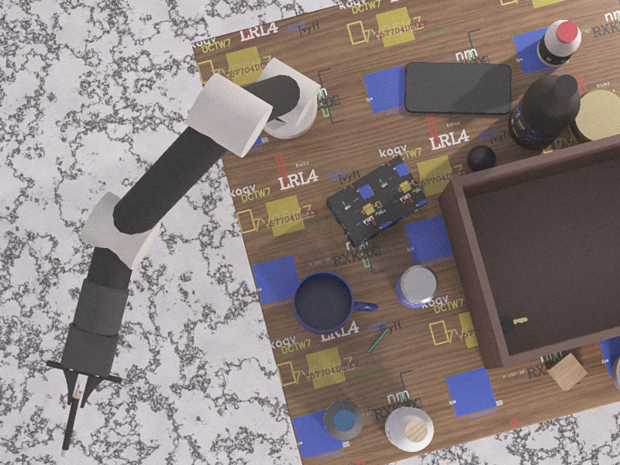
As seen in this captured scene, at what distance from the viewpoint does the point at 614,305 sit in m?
2.336

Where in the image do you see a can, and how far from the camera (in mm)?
[417, 286], 2207 mm

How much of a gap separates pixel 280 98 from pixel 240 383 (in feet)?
3.362

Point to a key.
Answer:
(509, 322)

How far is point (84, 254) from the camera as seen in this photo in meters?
2.994

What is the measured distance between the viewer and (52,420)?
2962 mm

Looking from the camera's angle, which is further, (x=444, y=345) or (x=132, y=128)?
(x=132, y=128)

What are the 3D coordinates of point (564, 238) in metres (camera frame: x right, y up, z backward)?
(0.374, -0.009, -2.346)

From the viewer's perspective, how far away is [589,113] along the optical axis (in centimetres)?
233.2

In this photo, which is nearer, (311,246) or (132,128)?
(311,246)

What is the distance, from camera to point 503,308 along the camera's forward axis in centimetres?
233.5

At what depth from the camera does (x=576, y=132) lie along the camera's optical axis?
233.7cm

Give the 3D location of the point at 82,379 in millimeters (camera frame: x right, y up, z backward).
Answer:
(-423, -273, -2970)

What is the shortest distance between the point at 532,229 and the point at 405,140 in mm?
228

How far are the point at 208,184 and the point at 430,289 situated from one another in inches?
35.14

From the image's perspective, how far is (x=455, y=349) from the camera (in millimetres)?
2332

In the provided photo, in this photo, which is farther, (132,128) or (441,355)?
(132,128)

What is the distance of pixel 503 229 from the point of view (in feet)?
7.701

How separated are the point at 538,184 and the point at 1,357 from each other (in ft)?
3.747
